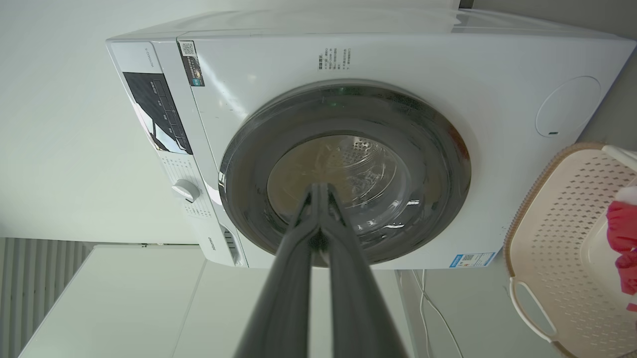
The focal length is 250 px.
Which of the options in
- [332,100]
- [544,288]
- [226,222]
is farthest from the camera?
[226,222]

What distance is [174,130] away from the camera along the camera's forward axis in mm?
442

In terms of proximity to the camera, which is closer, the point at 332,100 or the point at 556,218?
the point at 332,100

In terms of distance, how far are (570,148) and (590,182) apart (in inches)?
4.33

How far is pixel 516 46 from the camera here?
1.133 feet

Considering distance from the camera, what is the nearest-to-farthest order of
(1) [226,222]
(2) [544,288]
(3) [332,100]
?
(3) [332,100] < (2) [544,288] < (1) [226,222]

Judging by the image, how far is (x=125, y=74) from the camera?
381mm

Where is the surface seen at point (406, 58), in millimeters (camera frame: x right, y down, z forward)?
(133, -174, 357)

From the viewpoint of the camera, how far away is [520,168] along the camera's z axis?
48.2cm

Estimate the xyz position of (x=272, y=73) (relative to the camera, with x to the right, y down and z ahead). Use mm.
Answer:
(-66, -158, 373)

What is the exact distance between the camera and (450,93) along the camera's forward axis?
0.388m

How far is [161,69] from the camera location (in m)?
0.374

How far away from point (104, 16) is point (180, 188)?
0.958 meters

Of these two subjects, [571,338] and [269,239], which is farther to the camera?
[269,239]

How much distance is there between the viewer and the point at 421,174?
0.466m

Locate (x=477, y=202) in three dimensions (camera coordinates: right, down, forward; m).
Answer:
(0.359, 0.057, 0.541)

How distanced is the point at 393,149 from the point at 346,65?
0.168 meters

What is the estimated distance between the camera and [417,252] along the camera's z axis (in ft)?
2.160

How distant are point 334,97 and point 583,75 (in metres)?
0.405

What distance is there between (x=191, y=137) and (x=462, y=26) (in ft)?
1.636

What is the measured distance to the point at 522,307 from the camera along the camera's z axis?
422mm

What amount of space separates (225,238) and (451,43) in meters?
0.628

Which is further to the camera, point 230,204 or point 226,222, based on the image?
point 226,222
